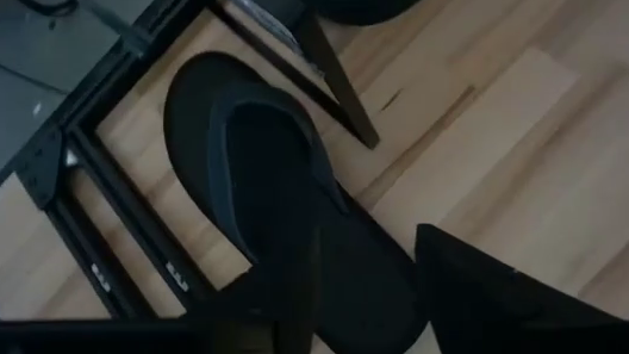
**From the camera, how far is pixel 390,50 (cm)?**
The range from the camera to pixel 390,50 is 31.0 centimeters.

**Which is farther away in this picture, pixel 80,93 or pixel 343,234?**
Between pixel 343,234 and pixel 80,93, the one that lies farther from the camera is pixel 80,93.

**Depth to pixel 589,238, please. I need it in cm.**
The estimated depth of pixel 589,238 from the camera is 24.5 centimeters.

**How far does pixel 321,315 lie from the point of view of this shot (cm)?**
The distance from the camera to pixel 321,315 comes out to 26.9 centimeters.

